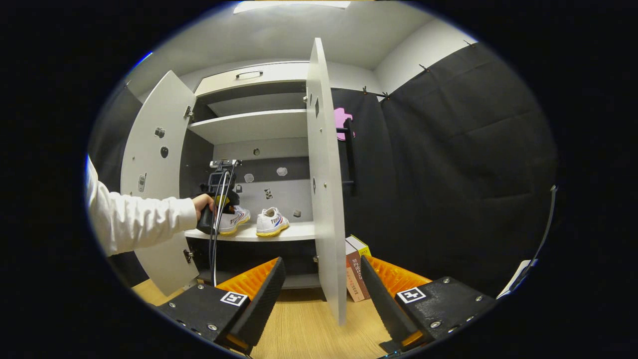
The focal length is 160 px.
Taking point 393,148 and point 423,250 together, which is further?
point 393,148

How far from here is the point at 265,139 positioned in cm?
75.9

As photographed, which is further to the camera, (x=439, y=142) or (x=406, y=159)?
(x=406, y=159)

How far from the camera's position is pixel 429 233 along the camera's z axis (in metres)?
0.73

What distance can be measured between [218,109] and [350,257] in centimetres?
94.8

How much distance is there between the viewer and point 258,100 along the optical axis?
23.91 inches

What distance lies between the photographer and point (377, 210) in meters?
0.94

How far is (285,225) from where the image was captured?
55.1cm

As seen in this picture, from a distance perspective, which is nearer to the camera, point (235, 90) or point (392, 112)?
point (235, 90)

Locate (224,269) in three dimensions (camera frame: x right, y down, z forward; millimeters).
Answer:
(-379, 392, 462)

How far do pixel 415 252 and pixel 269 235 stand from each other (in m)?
0.89

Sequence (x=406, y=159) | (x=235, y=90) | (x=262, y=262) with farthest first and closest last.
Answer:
(x=406, y=159) → (x=262, y=262) → (x=235, y=90)

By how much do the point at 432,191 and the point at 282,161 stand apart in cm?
84.1

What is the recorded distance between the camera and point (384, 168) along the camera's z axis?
980mm

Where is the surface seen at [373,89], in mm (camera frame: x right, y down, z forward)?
(687, -1367, 1633)

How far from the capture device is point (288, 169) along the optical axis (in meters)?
0.76

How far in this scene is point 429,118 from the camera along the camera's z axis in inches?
28.13

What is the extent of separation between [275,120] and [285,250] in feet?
2.14

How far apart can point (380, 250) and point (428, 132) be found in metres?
0.89

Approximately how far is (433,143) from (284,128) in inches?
31.96

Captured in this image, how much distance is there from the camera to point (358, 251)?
502 millimetres

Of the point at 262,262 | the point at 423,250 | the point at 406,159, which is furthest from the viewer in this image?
the point at 406,159

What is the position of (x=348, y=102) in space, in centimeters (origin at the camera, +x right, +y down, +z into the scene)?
(21.3, -68.0, 103.8)
